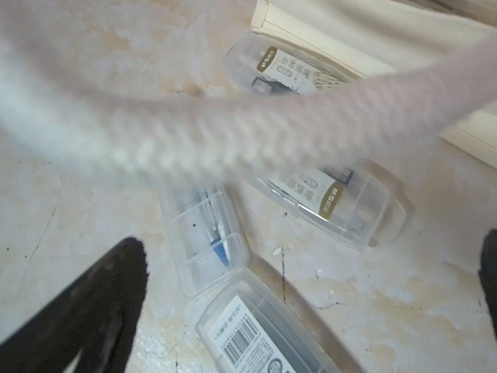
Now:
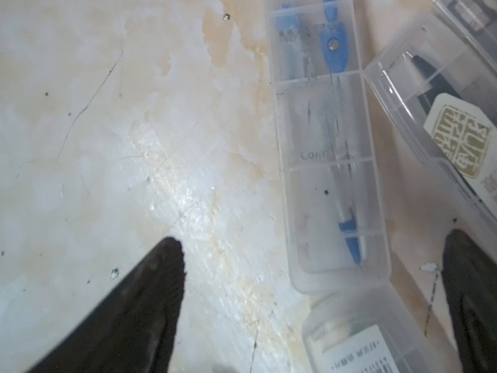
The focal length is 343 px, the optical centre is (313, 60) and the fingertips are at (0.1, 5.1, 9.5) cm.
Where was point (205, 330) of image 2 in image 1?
[141, 371]
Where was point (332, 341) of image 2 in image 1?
[213, 320]
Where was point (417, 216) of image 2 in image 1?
[261, 222]
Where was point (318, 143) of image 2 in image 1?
[188, 195]
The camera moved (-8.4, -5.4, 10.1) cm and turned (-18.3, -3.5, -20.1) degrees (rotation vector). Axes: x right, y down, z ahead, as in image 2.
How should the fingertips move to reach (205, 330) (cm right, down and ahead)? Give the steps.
Match in image 1: (141, 371)
Lens distortion: small
With the camera's turn undone = (141, 371) rotated by (18.3, 3.5, 20.1) degrees = (132, 153)
Parallax in y = 153 - 330 = -177 px
Pixels from centre = 153 - 60 = 93 px
Depth = (focal length * move down - pixels from centre * move ahead) / parallax = (343 * (-5.4) - 93 * 10.1) / (-177) = (-1852.2 - 939.3) / (-177) = -2791.5 / (-177) = 15.8 cm
Right of the camera: about -4.9 cm
Down from the camera: about 11.6 cm
Offset = (right, down, depth) - fingertips = (-4.9, 11.6, 15.8) - (0.1, 5.1, 9.5) = (-5.0, 6.5, 6.3) cm
Would the fingertips close on that exact spot? no
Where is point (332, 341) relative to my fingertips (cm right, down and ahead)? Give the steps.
Match in image 1: (213, 320)
Lens distortion: small
With the camera's turn undone = (213, 320) rotated by (18.3, 3.5, 20.1) degrees = (195, 140)
Parallax in y = 140 - 341 = -201 px
Pixels from centre = 140 - 60 = 80 px
Depth = (focal length * move down - pixels from centre * move ahead) / parallax = (343 * (-5.4) - 80 * 10.1) / (-201) = (-1852.2 - 808) / (-201) = -2660.2 / (-201) = 13.2 cm
Right of the camera: about 0.7 cm
Down from the camera: about 10.1 cm
Offset = (right, down, depth) - fingertips = (0.7, 10.1, 13.2) - (0.1, 5.1, 9.5) = (0.6, 5.0, 3.7) cm
Would the fingertips close on that exact spot? no
